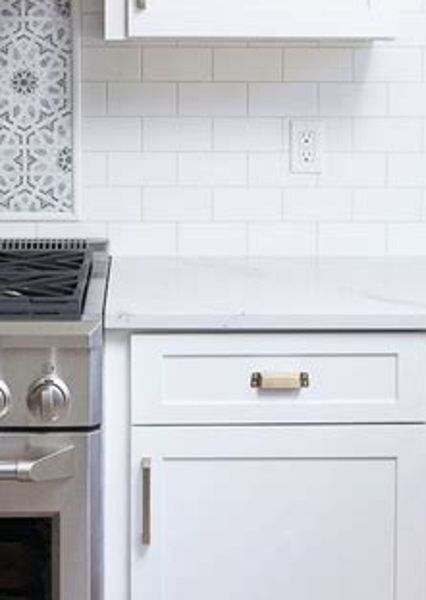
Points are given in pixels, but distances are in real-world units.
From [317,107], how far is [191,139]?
0.28m

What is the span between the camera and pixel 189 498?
93.9 inches

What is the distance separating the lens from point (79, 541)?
7.51ft

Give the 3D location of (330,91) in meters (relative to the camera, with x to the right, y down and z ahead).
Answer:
(0.26, -0.45, 2.98)

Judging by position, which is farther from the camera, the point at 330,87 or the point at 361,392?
the point at 330,87

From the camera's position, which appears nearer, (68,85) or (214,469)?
(214,469)

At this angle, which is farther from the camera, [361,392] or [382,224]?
[382,224]

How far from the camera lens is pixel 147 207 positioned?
2.98 metres

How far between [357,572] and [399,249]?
0.86 meters

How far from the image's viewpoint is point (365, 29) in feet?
8.68

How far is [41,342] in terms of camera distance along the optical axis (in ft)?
7.30

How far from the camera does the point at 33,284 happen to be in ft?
8.07

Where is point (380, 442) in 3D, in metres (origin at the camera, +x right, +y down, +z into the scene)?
(0.29, 0.25, 2.40)

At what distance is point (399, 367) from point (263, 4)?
0.75 meters

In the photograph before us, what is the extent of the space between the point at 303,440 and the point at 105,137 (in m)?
0.91

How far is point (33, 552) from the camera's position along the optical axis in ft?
7.52

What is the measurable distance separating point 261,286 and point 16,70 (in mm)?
756

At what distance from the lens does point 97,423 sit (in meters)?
2.28

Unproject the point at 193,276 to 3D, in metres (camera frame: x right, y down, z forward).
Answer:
(-0.04, -0.05, 2.71)

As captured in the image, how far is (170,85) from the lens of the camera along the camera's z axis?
295 cm

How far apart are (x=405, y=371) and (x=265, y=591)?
45 cm
